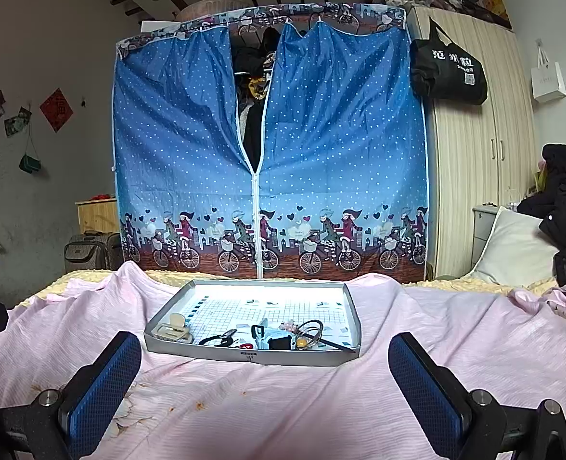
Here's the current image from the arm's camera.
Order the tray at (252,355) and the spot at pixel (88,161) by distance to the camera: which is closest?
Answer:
The tray at (252,355).
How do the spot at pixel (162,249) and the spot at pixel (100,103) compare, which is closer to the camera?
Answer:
The spot at pixel (162,249).
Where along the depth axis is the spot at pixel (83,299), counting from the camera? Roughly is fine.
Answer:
0.5 m.
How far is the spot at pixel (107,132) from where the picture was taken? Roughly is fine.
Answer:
2.7 m.
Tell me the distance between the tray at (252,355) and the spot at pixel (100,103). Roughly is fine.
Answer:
3.3 m.
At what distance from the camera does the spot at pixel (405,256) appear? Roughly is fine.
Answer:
1.3 m.
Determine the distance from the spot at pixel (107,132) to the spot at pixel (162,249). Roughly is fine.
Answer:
2.2 m.
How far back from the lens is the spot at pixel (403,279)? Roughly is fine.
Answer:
1.3 m.
